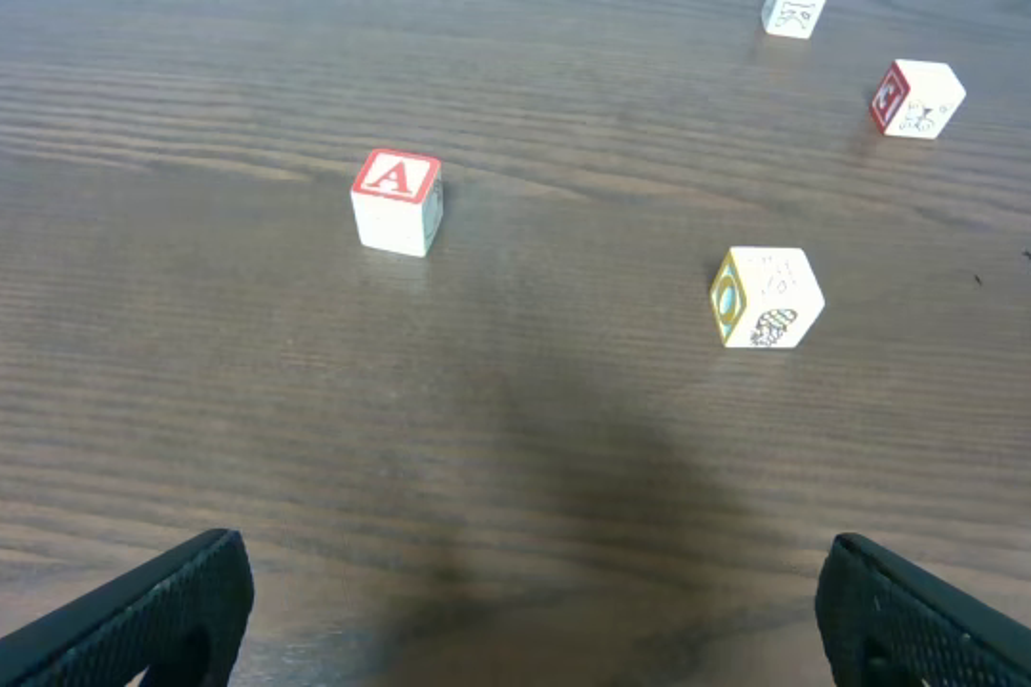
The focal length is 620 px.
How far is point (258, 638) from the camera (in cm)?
18.0
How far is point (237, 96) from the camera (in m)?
0.330
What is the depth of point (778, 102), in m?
0.361
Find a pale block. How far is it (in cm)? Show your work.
Position in the image: (768, 302)
Opposite edges: (710, 295), (823, 300)
Size in the image = sqrt((823 - 710)**2 + (300 - 295)**2) = 113 px
True size ~ 4.4 cm
Distance from the camera = focal length * true size / size in the image = 620 * 4.4 / 113 = 24.1 cm
